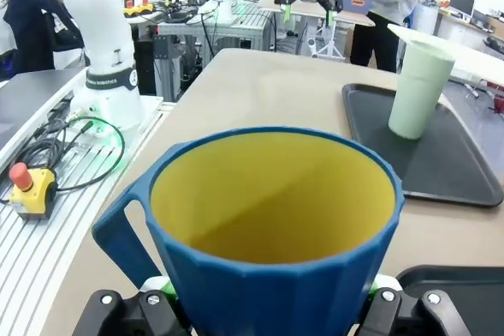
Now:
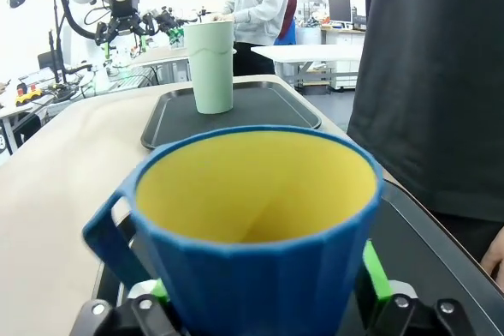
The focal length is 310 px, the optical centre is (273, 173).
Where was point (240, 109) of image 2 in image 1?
[430, 140]
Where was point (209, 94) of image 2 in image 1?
[410, 119]
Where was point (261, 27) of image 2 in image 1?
[395, 3]
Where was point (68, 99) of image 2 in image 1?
[184, 22]
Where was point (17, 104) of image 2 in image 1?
[125, 15]
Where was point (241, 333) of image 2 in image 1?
on the gripper
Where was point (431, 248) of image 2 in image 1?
out of view
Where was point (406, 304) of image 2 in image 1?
on the gripper
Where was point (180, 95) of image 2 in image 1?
[357, 90]
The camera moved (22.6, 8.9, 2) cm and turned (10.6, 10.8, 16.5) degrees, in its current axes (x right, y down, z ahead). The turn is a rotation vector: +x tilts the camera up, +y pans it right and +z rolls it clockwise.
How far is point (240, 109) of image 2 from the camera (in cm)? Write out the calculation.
Same point in image 1: (430, 140)
Lens distortion: too large to triangulate
Estimated depth ≈ 54.5 cm
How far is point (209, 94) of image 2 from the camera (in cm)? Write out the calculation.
Same point in image 1: (410, 119)
Lens distortion: too large to triangulate
Estimated depth ≈ 51.4 cm
